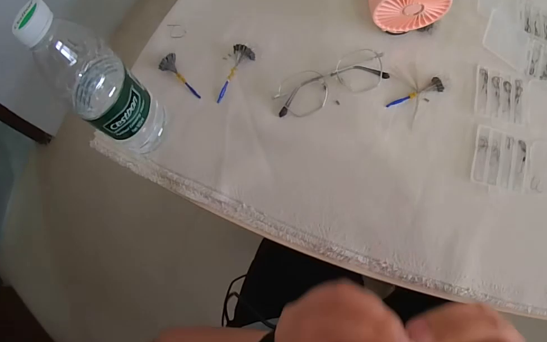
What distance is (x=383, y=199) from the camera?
0.335 m

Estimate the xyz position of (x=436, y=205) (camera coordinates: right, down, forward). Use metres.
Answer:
(0.163, 0.038, 0.321)

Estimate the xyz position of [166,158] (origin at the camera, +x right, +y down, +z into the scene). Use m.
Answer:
(-0.123, -0.011, 0.377)

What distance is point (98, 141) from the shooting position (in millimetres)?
402

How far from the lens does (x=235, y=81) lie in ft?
1.273

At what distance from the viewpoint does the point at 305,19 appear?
395mm

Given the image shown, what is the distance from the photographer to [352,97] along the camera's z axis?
0.362 metres

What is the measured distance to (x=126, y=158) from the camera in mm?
389

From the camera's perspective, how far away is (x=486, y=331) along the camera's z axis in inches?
5.27

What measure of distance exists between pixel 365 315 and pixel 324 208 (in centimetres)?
20.2

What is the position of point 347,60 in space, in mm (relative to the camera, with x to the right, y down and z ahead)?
(80, -124, 363)

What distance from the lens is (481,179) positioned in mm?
317

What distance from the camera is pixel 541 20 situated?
344mm
